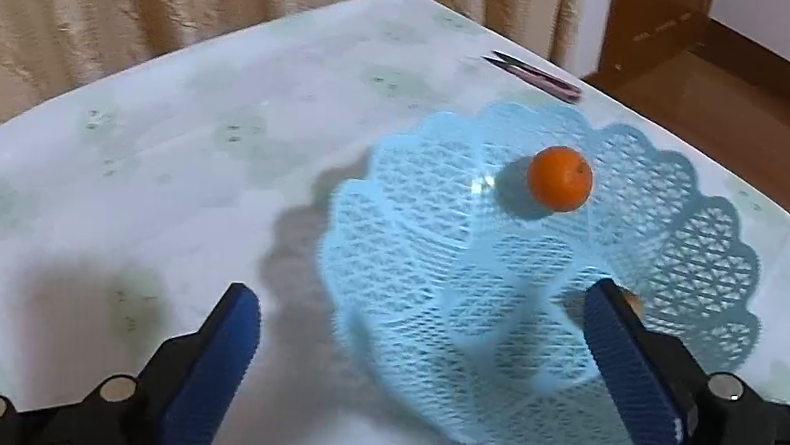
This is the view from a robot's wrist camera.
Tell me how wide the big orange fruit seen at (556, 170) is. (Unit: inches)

1.5 inches

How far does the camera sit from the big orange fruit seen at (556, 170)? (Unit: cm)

27.4 centimetres

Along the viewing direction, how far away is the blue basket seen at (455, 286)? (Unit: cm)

26.0 centimetres

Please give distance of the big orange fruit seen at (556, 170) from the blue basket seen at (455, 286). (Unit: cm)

8.6 centimetres

